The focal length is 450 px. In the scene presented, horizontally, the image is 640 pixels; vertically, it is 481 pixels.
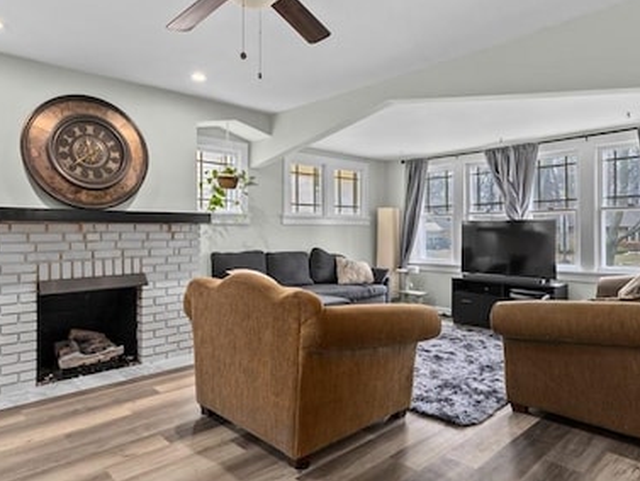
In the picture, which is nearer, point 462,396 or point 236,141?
point 462,396

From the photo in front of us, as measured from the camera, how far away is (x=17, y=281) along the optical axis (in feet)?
11.1

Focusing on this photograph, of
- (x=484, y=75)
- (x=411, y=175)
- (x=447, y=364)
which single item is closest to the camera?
(x=484, y=75)

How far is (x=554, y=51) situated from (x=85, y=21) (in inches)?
114

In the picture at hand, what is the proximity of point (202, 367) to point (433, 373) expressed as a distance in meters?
1.90

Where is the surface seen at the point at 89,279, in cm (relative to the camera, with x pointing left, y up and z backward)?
(189, -33, -370)

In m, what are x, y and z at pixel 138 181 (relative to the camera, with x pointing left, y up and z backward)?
(1.58, 0.51, -3.93)

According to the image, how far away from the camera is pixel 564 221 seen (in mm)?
5584

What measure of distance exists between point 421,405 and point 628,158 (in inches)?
163

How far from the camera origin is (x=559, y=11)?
2.58 m

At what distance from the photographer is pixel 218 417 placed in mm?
2843

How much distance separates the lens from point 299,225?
6004 mm

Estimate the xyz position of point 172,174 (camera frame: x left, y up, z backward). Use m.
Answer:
(1.37, 0.61, -4.20)

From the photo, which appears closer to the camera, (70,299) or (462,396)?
(462,396)

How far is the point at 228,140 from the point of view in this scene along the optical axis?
16.7 ft

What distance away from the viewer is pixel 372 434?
258 cm

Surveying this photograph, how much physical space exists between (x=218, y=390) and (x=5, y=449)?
45.3 inches

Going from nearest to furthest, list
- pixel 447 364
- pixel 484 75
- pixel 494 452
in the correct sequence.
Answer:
pixel 494 452
pixel 484 75
pixel 447 364

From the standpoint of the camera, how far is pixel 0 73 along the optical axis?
3328mm

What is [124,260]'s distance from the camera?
3.89 m

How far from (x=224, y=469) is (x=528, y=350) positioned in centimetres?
191

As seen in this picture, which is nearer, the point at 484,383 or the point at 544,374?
the point at 544,374

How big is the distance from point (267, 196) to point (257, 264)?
91 centimetres
